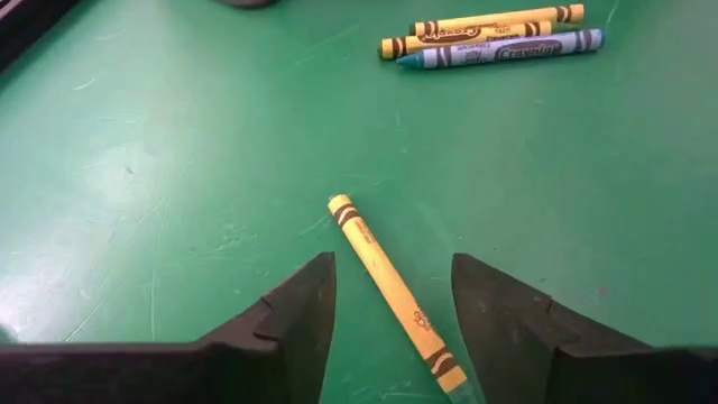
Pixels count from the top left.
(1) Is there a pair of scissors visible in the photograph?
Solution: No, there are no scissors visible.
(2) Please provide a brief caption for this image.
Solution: Robot gripper above crayons on a green surface
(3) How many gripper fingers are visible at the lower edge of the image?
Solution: Two
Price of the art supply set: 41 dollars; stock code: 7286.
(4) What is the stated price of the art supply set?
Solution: 41 dollars
(5) How far does the hand need to go straight ahead to be even with the yellow crayon at pixel (386, 293), in centimetres?
Solution: Looks like 1.1 cm.
(6) To get the tool pointing straight at the yellow crayon at pixel (386, 293), which way do I go and by how much, in centimetres?
Solution: Correction is 0.2 cm left and 1.6 cm down.
